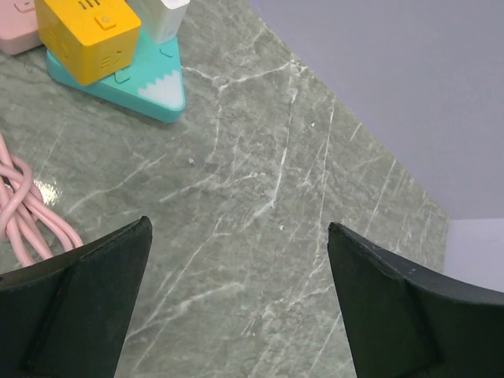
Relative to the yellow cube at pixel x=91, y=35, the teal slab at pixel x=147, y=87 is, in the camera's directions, 1.8 centimetres to the right, 1.5 centimetres down and 8.0 centimetres forward.
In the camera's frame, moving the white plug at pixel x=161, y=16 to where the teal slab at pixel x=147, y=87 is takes 2.0 centimetres to the left, 6.4 centimetres down and 2.0 centimetres forward.
